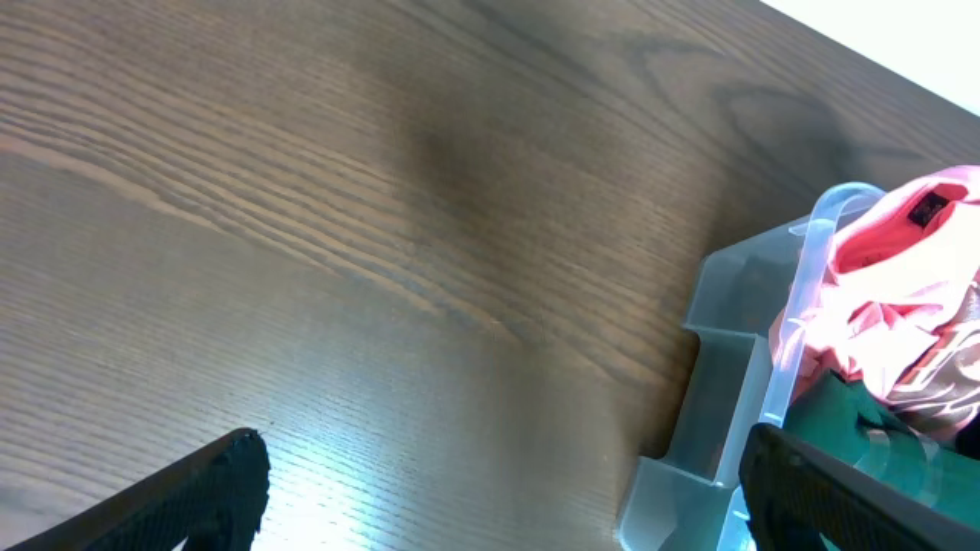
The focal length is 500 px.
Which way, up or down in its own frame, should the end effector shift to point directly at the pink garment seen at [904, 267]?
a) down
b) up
a
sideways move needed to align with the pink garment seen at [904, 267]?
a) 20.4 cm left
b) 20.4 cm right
b
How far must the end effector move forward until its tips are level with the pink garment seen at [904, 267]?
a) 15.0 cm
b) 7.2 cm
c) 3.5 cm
a
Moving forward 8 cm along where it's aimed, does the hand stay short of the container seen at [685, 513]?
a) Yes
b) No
a
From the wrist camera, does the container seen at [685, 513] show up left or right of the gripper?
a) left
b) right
b
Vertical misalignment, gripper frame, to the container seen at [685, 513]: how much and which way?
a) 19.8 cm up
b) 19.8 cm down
b
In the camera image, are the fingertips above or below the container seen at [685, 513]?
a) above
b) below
a
